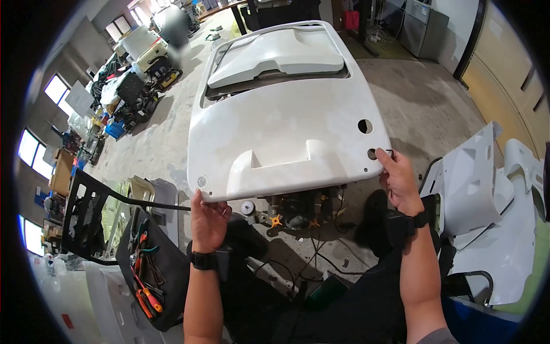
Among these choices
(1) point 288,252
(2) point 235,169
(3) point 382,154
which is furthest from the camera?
(1) point 288,252

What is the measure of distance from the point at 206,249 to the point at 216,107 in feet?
0.957

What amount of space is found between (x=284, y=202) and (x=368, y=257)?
49.1 cm

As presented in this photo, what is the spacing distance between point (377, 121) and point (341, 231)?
1.984 ft

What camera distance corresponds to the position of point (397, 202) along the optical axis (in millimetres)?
285

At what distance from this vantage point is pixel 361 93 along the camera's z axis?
0.994 ft

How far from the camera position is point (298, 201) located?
70.2 cm

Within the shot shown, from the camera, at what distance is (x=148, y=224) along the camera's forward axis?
1.609 feet

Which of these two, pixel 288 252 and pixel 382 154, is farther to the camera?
pixel 288 252

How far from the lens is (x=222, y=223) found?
35.9 cm

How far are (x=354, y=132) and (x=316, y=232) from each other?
1.935 feet

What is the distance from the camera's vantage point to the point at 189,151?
34.1cm

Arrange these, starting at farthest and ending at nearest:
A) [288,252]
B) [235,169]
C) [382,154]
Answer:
[288,252]
[235,169]
[382,154]

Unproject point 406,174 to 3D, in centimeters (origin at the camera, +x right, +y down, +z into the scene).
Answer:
(20.6, -1.2, 25.8)

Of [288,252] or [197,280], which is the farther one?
[288,252]

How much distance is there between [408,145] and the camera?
88.1cm

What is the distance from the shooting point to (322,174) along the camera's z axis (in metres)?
0.286

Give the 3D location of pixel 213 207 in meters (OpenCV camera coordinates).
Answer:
(-0.163, 0.057, 0.364)

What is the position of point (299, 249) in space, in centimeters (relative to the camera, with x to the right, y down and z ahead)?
(5.5, 33.0, 81.7)

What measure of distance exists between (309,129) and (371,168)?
0.431 feet

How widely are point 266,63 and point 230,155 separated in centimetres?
23.9

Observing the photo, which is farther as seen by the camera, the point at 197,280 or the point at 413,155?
the point at 413,155

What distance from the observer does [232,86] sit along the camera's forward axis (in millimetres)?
402
